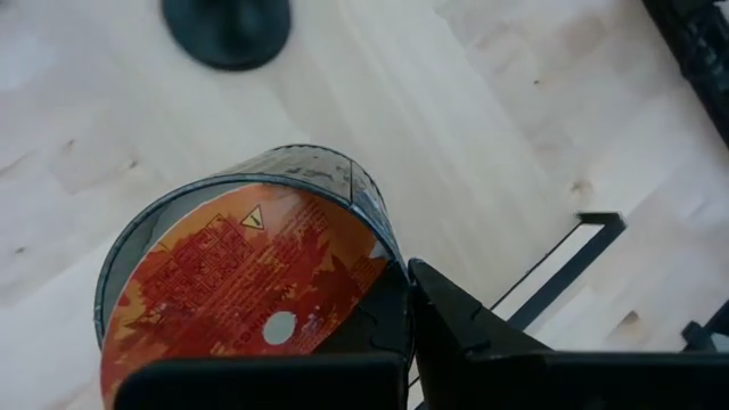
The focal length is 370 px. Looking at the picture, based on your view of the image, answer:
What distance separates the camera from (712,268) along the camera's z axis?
0.483 m

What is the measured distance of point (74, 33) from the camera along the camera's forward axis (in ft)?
1.063

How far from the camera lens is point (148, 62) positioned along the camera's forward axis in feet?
0.655

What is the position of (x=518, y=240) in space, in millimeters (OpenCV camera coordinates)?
(103, 22, 251)

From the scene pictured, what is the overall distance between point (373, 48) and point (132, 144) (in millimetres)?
242

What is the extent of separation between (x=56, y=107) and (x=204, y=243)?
344mm

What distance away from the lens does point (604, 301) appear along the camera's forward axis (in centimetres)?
44.3

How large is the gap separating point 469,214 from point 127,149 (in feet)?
0.993

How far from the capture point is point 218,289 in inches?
3.31

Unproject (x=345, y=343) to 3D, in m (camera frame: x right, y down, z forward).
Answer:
(-0.004, 0.022, 0.061)

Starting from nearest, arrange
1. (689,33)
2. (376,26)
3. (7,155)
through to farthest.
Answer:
(376,26) < (7,155) < (689,33)

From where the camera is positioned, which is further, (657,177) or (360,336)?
(657,177)

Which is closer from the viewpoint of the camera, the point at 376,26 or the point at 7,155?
the point at 376,26

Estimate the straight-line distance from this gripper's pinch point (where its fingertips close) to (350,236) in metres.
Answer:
0.025

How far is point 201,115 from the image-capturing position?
206mm

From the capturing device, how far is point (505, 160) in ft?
0.820

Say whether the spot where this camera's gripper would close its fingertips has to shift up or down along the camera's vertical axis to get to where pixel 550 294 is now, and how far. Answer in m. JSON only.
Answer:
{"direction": "down", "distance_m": 0.031}

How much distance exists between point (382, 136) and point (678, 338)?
19.81 inches

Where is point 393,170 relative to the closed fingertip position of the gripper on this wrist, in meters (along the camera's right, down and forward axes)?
(0.006, -0.043, 0.121)

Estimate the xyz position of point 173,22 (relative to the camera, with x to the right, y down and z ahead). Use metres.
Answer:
(-0.104, -0.100, 0.196)

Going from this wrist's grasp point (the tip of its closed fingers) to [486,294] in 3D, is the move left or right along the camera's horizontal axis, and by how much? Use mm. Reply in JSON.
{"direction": "right", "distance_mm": 69}

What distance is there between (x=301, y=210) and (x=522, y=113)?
39.8 cm

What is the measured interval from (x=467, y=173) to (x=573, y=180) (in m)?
0.263

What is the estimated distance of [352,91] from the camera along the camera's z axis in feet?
0.741

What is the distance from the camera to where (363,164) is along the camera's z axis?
227 millimetres

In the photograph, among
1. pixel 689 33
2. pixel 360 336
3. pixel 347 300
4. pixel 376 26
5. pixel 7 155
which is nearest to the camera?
pixel 360 336
